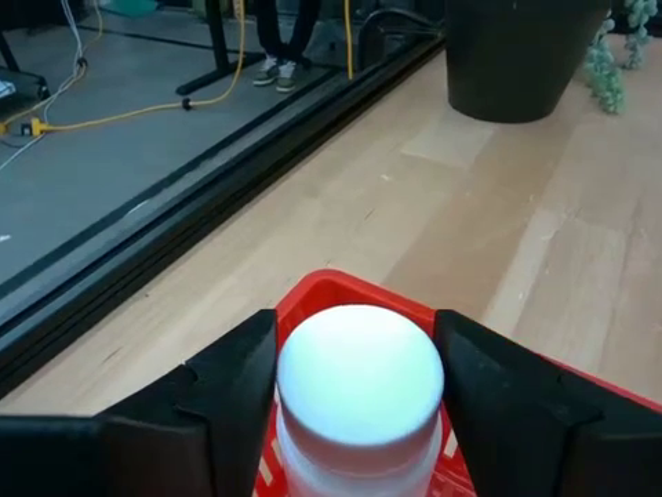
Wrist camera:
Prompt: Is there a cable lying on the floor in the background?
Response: Yes, a yellow cable runs across the floor.

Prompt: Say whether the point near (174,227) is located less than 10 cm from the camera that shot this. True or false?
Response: false

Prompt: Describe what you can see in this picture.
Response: A gripper's two dark fingers are on either side of a white, round-topped container, with a red plastic basket beneath it. Behind them are a dark plant pot and some trailing green leaves. Beyond a black edge, a person's legs and shoes can be seen on a grey floor with cables.

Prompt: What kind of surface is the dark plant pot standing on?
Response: A light wooden surface

